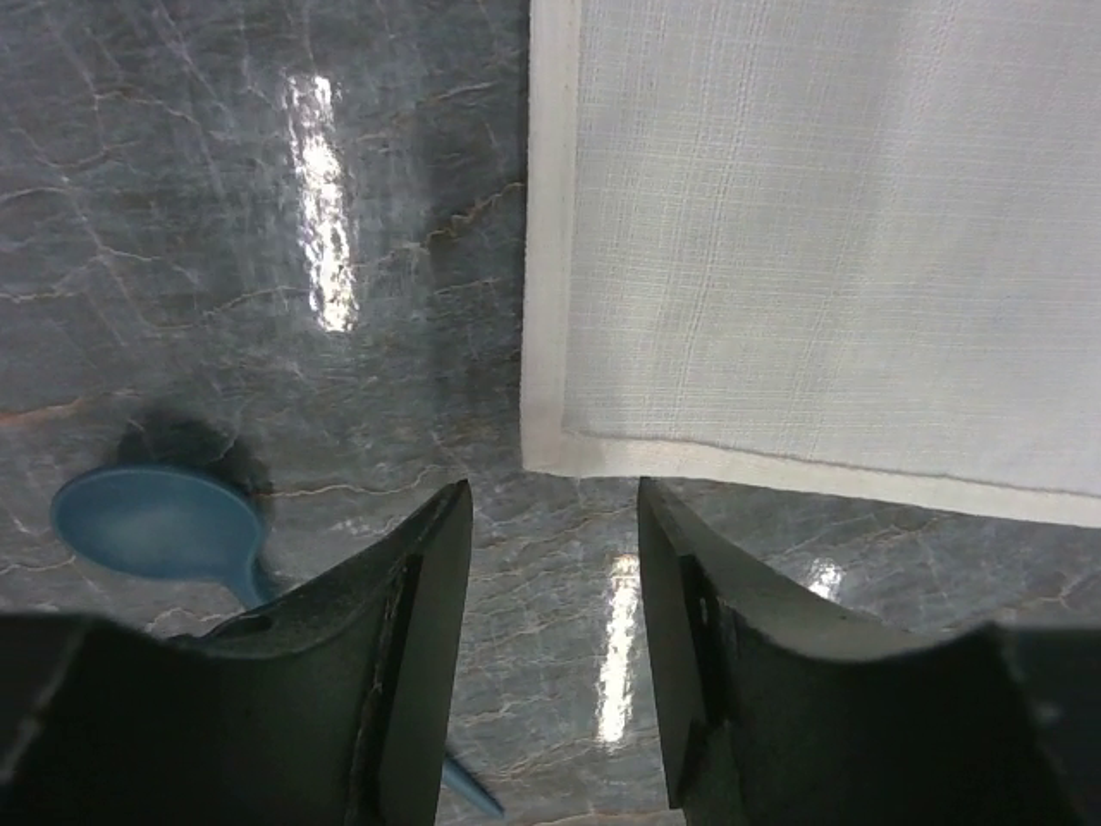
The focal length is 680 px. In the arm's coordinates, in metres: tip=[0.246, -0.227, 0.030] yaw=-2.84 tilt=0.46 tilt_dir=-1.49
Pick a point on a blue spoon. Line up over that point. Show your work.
Blue spoon: at (143, 520)
Where the gripper would land: (544, 455)
Gap right in the image ≈ -0.092 m
Gap up in the image ≈ -0.005 m
Image right, in the arm's axes = (cos(yaw), sin(yaw)) = (cos(-2.84), sin(-2.84)) = (-0.955, -0.297)
Image up, in the arm's axes = (-sin(yaw), cos(yaw)) = (0.297, -0.955)
Move = gap right × image right + gap up × image up = -0.092 × (-0.955, -0.297) + (-0.005) × (0.297, -0.955) = (0.086, 0.032) m
New position = tip + move = (0.246, -0.227) + (0.086, 0.032) = (0.332, -0.195) m
Distance to move = √(0.086² + 0.032²) = 0.092 m
Lined up already (within 0.02 m)? 0.092 ≥ 0.02, so no
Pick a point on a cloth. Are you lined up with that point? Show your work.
Cloth: at (816, 214)
Where the gripper would land: (544, 455)
Gap right in the image ≈ 0.061 m
Gap up in the image ≈ 0.058 m
Image right, in the arm's axes = (cos(yaw), sin(yaw)) = (cos(-2.84), sin(-2.84)) = (-0.955, -0.297)
Image up, in the arm's axes = (-sin(yaw), cos(yaw)) = (0.297, -0.955)
Move = gap right × image right + gap up × image up = 0.061 × (-0.955, -0.297) + 0.058 × (0.297, -0.955) = (-0.041, -0.074) m
New position = tip + move = (0.246, -0.227) + (-0.041, -0.074) = (0.205, -0.301) m
Distance to move = √((-0.041)² + (-0.074)²) = 0.085 m
Lined up (within 0.02 m)? 0.085 ≥ 0.02, so no
